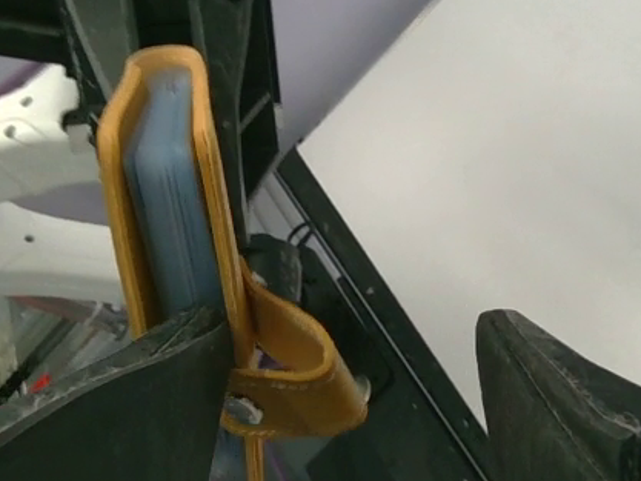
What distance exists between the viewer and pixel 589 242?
0.531m

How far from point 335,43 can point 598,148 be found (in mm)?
374

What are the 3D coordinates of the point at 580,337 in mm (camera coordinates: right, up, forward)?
(203, -76, 506)

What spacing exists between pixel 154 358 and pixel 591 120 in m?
0.553

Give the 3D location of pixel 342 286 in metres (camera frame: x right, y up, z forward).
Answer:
(0.024, -0.047, 0.689)

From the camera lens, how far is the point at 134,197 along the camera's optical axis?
0.133 metres

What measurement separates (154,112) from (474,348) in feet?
1.521

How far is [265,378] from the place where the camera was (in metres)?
0.147

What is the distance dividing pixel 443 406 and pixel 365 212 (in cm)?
23.3

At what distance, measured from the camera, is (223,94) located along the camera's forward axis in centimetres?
19.5

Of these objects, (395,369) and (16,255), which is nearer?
(16,255)

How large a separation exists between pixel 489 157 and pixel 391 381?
0.232 m

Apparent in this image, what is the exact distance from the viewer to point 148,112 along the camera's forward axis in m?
0.149

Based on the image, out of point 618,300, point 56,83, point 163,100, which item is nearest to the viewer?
point 163,100

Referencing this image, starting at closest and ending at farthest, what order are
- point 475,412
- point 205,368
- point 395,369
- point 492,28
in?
point 205,368, point 475,412, point 395,369, point 492,28

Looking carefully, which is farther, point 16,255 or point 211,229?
point 16,255

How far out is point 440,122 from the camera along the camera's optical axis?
0.687m

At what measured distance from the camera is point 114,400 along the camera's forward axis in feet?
0.296

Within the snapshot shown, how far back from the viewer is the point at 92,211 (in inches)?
32.39

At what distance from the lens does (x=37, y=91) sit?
14.97 inches

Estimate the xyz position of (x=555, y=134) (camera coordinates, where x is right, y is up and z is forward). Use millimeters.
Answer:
(215, 97, 590)

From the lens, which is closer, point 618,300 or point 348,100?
point 618,300
